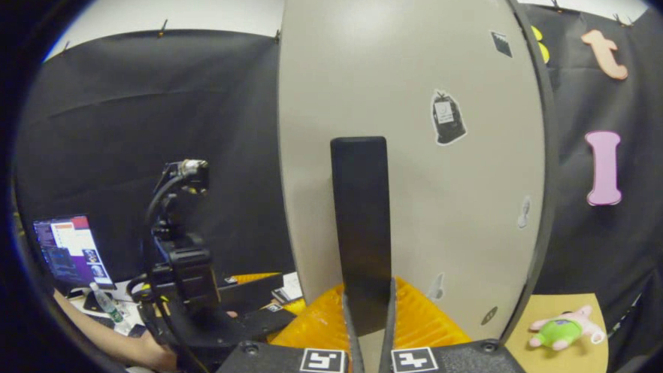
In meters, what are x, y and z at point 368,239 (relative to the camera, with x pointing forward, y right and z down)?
(0.111, 0.017, 0.029)

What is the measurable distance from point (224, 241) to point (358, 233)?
512 mm

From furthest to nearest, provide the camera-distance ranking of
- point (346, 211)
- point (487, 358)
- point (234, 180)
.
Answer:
point (234, 180) > point (346, 211) > point (487, 358)

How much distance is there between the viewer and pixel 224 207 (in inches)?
20.96

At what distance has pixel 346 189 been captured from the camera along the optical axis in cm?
10.8

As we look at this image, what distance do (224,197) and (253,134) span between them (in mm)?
188

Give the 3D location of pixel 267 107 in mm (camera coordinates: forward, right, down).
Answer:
(587, -174, -231)

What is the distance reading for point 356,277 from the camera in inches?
4.46

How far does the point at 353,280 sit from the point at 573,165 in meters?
0.92

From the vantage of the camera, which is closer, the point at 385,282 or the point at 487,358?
the point at 487,358

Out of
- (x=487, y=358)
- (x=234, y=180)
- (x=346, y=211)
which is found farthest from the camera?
(x=234, y=180)

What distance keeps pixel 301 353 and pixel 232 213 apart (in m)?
0.54

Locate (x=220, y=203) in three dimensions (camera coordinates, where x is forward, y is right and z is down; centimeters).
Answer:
(52.3, -26.2, 4.3)

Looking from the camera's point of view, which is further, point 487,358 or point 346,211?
point 346,211

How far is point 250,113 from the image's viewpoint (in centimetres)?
57.1

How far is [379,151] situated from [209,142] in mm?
500

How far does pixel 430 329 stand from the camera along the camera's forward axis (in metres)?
0.07

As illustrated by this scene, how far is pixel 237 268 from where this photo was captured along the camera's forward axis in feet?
1.81

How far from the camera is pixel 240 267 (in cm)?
56.3

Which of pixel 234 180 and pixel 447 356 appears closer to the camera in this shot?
pixel 447 356

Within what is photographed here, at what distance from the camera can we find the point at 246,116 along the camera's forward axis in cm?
56.9

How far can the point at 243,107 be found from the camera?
1.829ft

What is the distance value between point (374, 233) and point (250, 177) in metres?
0.52
